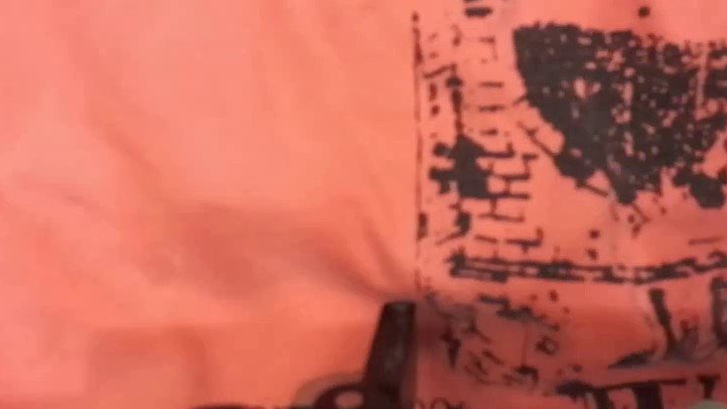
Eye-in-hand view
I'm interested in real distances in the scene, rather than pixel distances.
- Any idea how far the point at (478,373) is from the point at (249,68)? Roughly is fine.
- Around 8 centimeters
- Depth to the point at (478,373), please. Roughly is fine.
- Around 16 centimeters
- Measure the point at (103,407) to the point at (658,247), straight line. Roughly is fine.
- Around 14 centimeters
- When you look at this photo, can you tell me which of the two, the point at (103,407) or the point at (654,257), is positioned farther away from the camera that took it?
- The point at (103,407)
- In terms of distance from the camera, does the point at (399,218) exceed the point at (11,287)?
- No
